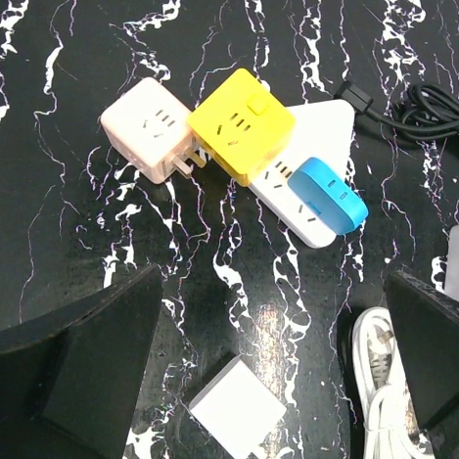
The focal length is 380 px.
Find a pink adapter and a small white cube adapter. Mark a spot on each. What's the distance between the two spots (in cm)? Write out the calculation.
Pink adapter: pixel (145, 126), depth: about 29.4 cm
Small white cube adapter: pixel (236, 412), depth: about 29.2 cm
Difference in the image plane: about 23.2 cm
Depth difference = 29.4 - 29.2 = 0.2 cm
Straight-line distance = sqrt(difference in the image plane^2 + depth difference^2) = sqrt(23.2^2 + 0.2^2) = 23.2 cm
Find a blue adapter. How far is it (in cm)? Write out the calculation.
Position in the image: (329, 193)
Edges: (299, 167), (358, 226)
Size in the image = sqrt((358 - 299)^2 + (226 - 167)^2) = 83 px
Real size: about 6.2 cm
Depth = focal length * real size / size in the image = 380 * 6.2 / 83 = 28.4 cm
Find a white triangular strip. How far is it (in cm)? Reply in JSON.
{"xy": [314, 146], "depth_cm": 33.9}
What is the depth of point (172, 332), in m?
0.322
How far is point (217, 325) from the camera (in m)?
0.332
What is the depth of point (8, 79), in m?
0.332
